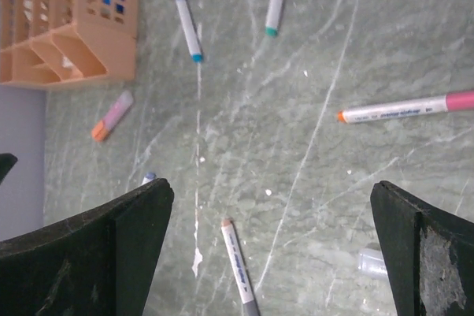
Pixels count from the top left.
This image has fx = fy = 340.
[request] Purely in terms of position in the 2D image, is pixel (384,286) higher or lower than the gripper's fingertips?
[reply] Lower
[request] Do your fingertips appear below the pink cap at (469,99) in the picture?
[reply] Yes
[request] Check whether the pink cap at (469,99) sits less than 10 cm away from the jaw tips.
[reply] No
